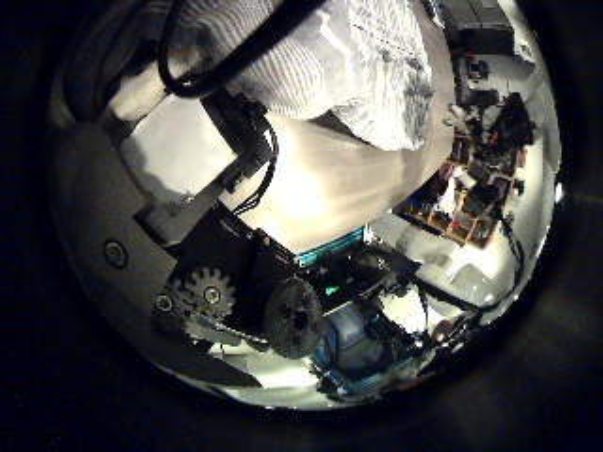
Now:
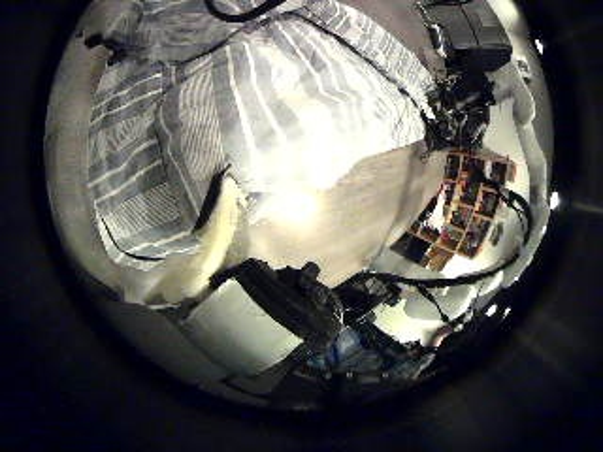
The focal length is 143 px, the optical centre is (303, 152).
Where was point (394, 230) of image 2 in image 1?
[395, 181]
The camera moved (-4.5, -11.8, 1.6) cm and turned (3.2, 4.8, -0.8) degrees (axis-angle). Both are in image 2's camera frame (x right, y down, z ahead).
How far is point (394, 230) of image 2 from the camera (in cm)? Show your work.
Same point in image 1: (395, 181)
Lens distortion: too large to triangulate
Estimated depth ≈ 31.1 cm
